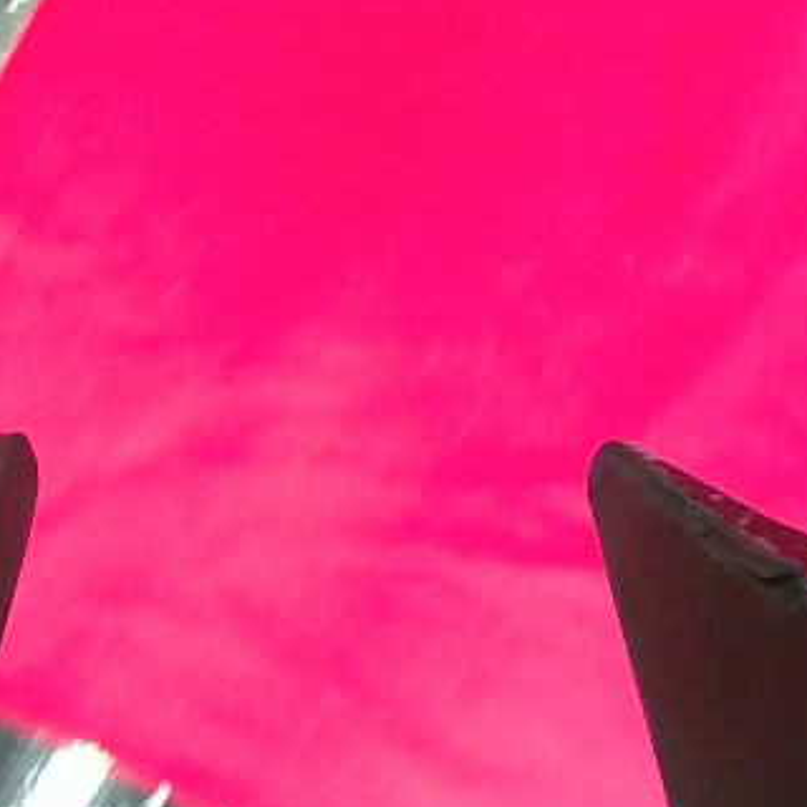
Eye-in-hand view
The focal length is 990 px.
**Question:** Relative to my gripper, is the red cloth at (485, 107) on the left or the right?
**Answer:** right

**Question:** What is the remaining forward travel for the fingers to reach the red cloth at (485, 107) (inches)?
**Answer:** ~4.9 in

